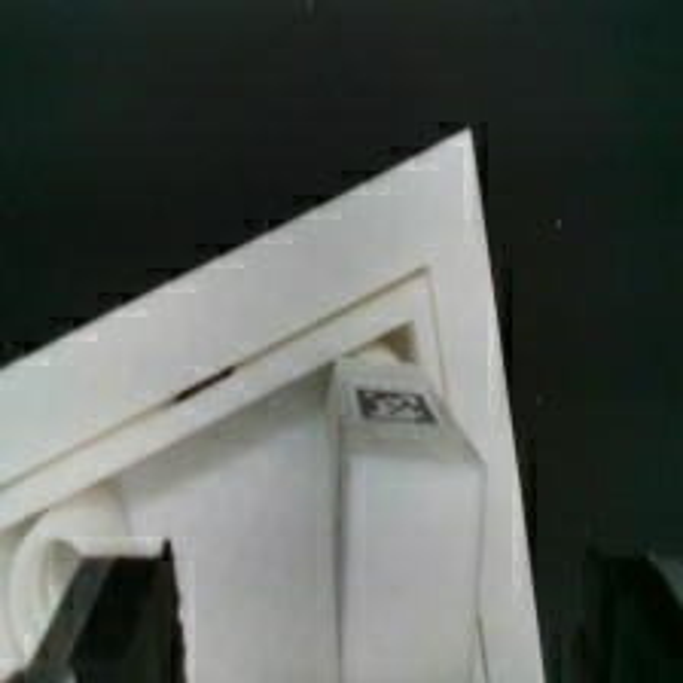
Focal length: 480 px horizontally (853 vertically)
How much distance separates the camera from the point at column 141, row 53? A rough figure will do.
It's 18cm away.
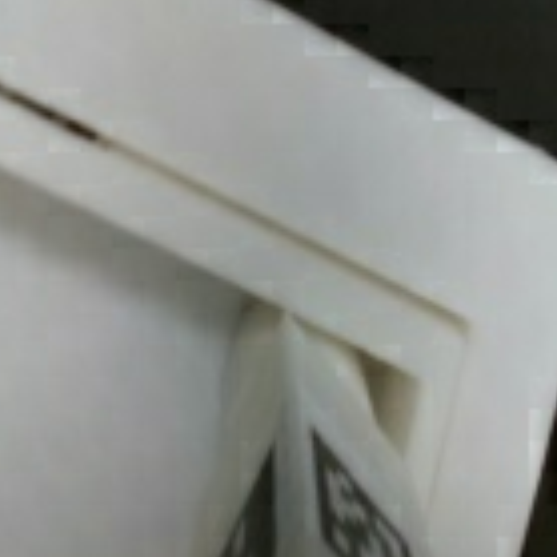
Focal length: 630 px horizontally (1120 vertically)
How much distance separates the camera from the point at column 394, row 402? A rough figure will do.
It's 13cm away.
